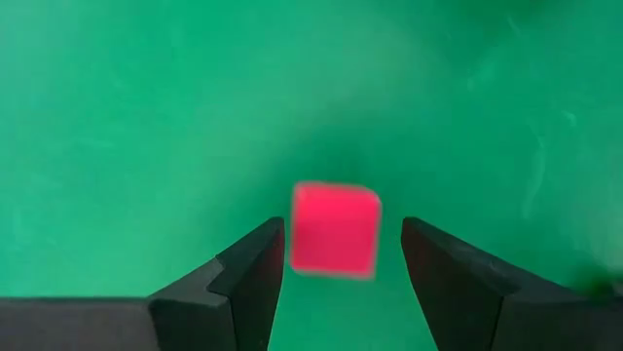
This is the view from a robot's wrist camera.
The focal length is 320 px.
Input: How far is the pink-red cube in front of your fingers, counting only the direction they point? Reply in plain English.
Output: It's 2.6 cm.
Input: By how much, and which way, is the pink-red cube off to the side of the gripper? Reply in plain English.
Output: Around 0.2 cm left.
